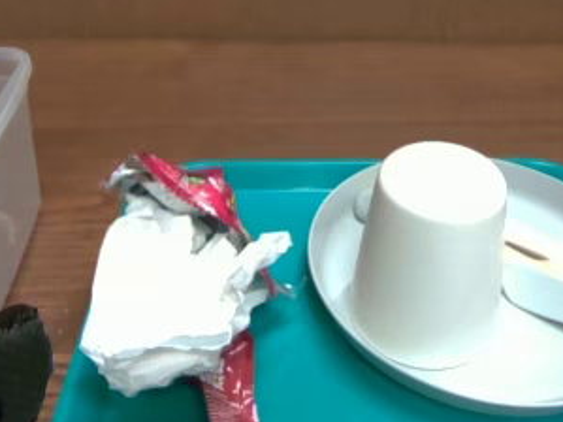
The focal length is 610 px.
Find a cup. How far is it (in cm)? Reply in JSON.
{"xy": [432, 249], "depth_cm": 25.2}
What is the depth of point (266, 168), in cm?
39.6
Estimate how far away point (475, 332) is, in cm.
27.8
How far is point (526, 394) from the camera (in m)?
0.270
